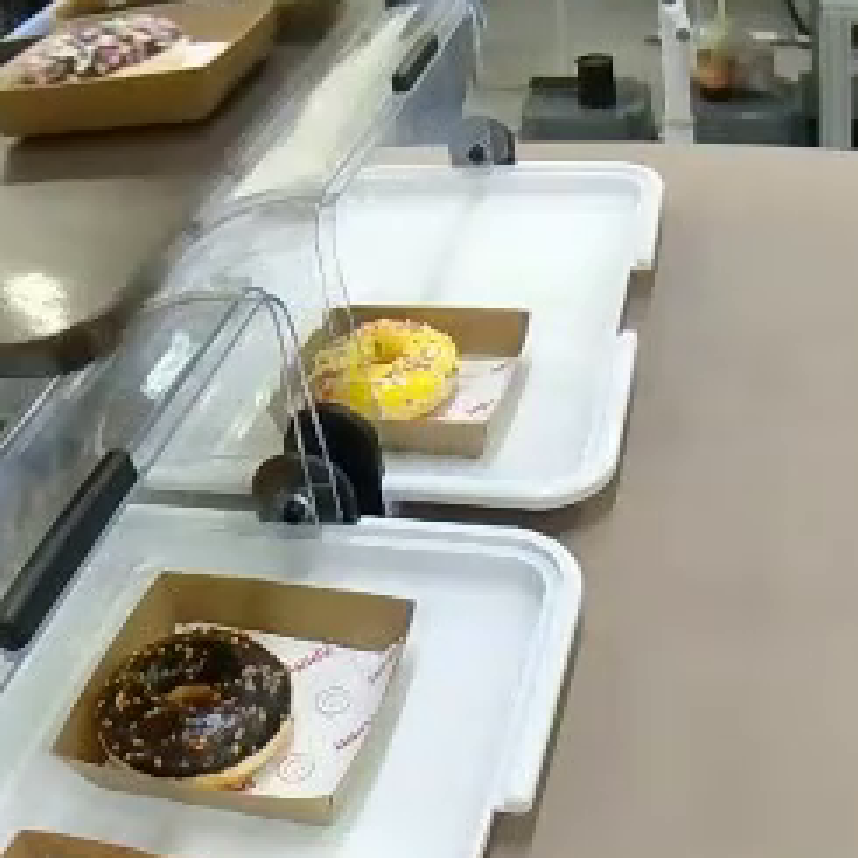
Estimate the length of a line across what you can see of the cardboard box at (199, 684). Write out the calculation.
Physical size ≈ 14.5 cm
Opposite edges: (96, 667), (382, 716)
Size in pixels = √((382 - 96)² + (716 - 667)²) = 290 px
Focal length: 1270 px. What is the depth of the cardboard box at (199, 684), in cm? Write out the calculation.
Depth = focal length · physical size / size in pixels = 1270 · 14.5 / 290 = 63.5 cm
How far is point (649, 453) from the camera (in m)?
0.727
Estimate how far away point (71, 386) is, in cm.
54.9
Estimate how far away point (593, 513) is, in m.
0.693
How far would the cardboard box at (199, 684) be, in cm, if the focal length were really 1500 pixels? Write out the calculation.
Depth = focal length · physical size / size in pixels = 1500 · 14.5 / 290 = 75.0 cm
